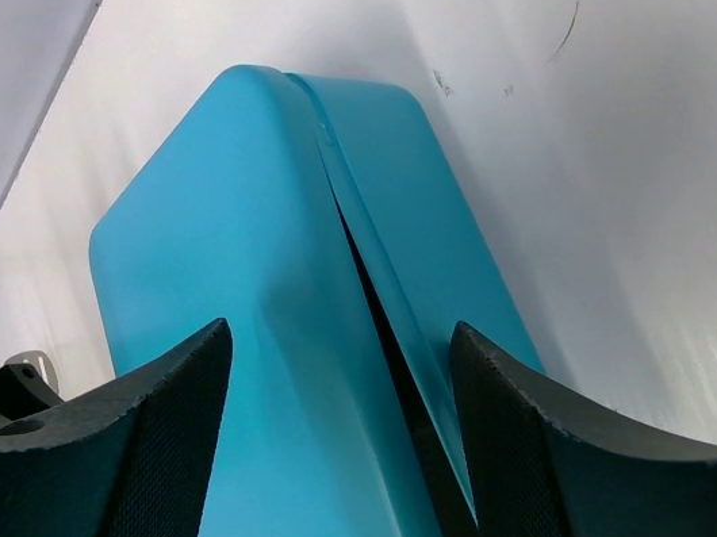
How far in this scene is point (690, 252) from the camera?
0.15 meters

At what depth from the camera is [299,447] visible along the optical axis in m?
0.16

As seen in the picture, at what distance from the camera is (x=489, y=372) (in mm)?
111

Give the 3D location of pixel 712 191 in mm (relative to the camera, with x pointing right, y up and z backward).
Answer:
(95, 21, -142)

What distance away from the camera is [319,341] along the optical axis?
0.15m

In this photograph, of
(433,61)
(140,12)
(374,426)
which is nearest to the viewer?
(374,426)

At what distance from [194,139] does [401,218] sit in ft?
0.26

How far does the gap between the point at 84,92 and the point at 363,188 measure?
0.33 metres

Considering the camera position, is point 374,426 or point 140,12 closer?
point 374,426

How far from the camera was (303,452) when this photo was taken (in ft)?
0.52

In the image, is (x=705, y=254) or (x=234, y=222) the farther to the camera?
(x=234, y=222)

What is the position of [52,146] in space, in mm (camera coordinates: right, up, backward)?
(-269, 107, -456)

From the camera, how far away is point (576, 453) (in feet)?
0.23

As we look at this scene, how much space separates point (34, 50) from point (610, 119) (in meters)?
0.43

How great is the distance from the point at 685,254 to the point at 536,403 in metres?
0.09

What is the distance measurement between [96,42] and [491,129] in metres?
0.31

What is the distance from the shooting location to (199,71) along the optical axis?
290 mm

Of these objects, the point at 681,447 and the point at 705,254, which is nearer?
the point at 681,447

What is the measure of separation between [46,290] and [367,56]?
18.47 inches

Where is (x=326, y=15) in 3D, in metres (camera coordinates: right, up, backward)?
(-0.013, 0.106, -0.222)

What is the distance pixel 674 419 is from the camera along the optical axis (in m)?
0.16

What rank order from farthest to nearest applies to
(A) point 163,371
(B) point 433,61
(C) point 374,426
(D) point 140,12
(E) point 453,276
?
(D) point 140,12 → (B) point 433,61 → (E) point 453,276 → (C) point 374,426 → (A) point 163,371

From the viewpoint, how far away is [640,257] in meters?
0.16
